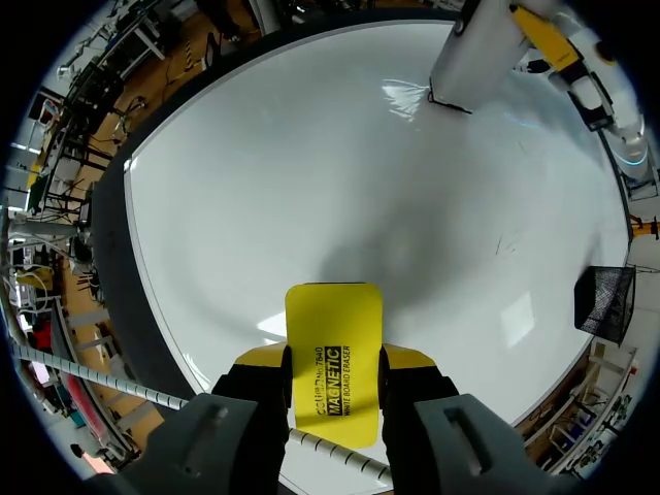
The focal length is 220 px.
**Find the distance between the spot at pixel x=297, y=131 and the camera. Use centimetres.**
16.7 centimetres or so.

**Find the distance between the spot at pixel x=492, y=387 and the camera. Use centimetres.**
15.3 centimetres or so.

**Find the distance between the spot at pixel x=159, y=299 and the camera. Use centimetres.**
17.4 centimetres or so.

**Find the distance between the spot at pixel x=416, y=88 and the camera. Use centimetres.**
16.1 centimetres or so.

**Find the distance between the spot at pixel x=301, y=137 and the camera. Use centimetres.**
16.7 centimetres or so.

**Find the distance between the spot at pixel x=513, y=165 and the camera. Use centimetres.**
15.4 centimetres or so.

